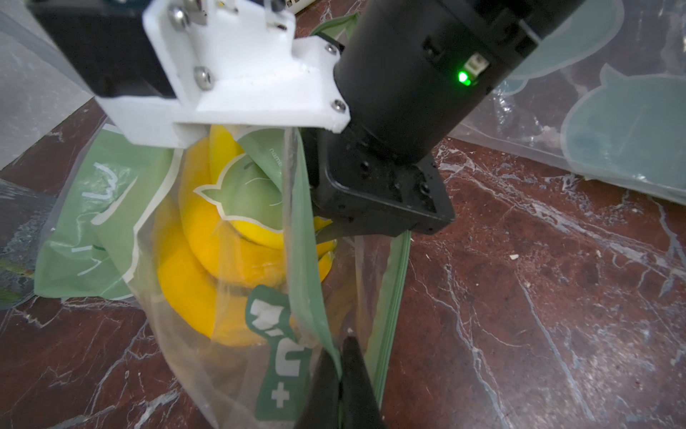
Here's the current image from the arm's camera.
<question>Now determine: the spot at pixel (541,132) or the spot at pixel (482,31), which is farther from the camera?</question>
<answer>the spot at pixel (541,132)</answer>
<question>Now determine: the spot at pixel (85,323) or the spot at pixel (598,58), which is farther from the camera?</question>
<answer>the spot at pixel (85,323)</answer>
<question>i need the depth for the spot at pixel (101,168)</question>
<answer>about 187 mm</answer>
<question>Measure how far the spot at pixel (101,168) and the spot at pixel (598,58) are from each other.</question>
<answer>about 401 mm</answer>
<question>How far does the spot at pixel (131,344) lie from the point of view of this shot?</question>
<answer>about 207 mm</answer>
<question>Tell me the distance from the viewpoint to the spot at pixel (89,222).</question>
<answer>about 186 mm</answer>
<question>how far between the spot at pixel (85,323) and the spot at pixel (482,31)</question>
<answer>about 359 mm</answer>
